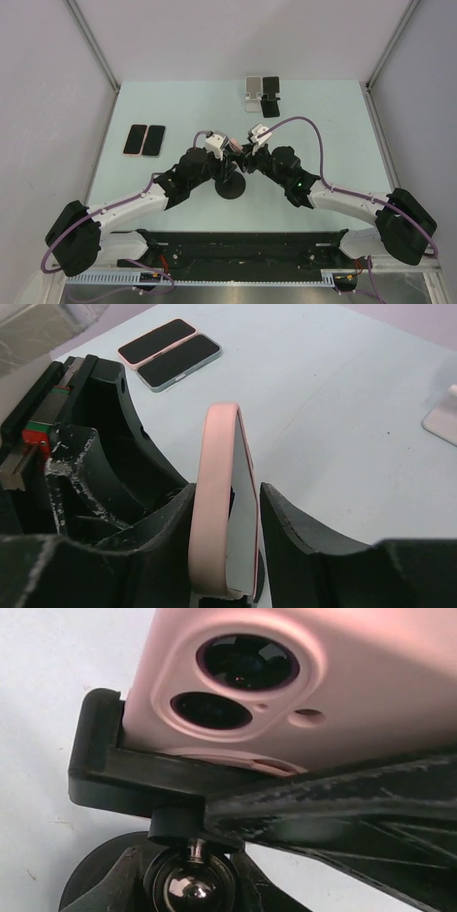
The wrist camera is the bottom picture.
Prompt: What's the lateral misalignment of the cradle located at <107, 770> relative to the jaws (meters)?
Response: 0.020 left

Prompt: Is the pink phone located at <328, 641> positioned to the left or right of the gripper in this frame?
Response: right

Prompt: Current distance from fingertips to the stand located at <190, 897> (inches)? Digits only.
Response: 2.1

